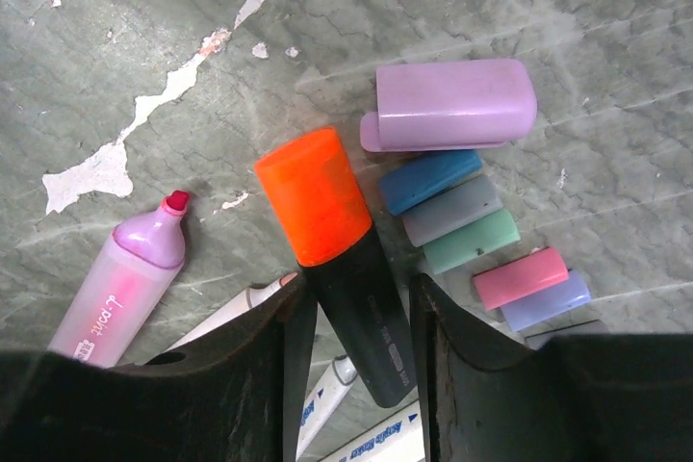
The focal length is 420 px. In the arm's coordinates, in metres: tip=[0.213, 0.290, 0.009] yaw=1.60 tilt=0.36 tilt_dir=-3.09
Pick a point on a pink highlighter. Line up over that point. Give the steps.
Pink highlighter: pixel (138, 264)
Going straight down, the gripper lands at: (362, 281)
Gap right in the picture: about -0.070 m
Gap up in the picture: about 0.015 m
Picture right, in the arm's axes = (cos(yaw), sin(yaw)) = (cos(1.60), sin(1.60)) = (-0.029, 1.000)
Picture up, in the arm's axes = (-sin(yaw), cos(yaw)) = (-1.000, -0.029)
Move = gap right * picture right + gap up * picture up = -0.070 * (-0.029, 1.000) + 0.015 * (-1.000, -0.029) = (-0.013, -0.070) m
Goal = tip + move = (0.213, 0.290) + (-0.013, -0.070) = (0.200, 0.220) m
Length of the move = sqrt((-0.013)^2 + (-0.070)^2) = 0.071 m
Already lined up (within 0.02 m)? 0.071 >= 0.02, so no
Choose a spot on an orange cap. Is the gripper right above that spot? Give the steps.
Orange cap: pixel (304, 173)
Going straight down, the gripper lands at: (362, 281)
Gap right in the picture: about -0.014 m
Gap up in the picture: about 0.047 m
Picture right, in the arm's axes = (cos(yaw), sin(yaw)) = (cos(1.60), sin(1.60)) = (-0.029, 1.000)
Picture up, in the arm's axes = (-sin(yaw), cos(yaw)) = (-1.000, -0.029)
Move = gap right * picture right + gap up * picture up = -0.014 * (-0.029, 1.000) + 0.047 * (-1.000, -0.029) = (-0.047, -0.015) m
Goal = tip + move = (0.213, 0.290) + (-0.047, -0.015) = (0.166, 0.275) m
Length of the move = sqrt((-0.047)^2 + (-0.015)^2) = 0.049 m
Lined up (within 0.02 m)? 0.049 >= 0.02, so no
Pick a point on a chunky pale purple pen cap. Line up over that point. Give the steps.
Chunky pale purple pen cap: pixel (457, 105)
Going straight down, the gripper lands at: (362, 281)
Gap right in the picture: about 0.025 m
Gap up in the picture: about 0.065 m
Picture right, in the arm's axes = (cos(yaw), sin(yaw)) = (cos(1.60), sin(1.60)) = (-0.029, 1.000)
Picture up, in the arm's axes = (-sin(yaw), cos(yaw)) = (-1.000, -0.029)
Move = gap right * picture right + gap up * picture up = 0.025 * (-0.029, 1.000) + 0.065 * (-1.000, -0.029) = (-0.066, 0.023) m
Goal = tip + move = (0.213, 0.290) + (-0.066, 0.023) = (0.147, 0.313) m
Length of the move = sqrt((-0.066)^2 + 0.023^2) = 0.070 m
Already lined up (within 0.02 m)? 0.070 >= 0.02, so no
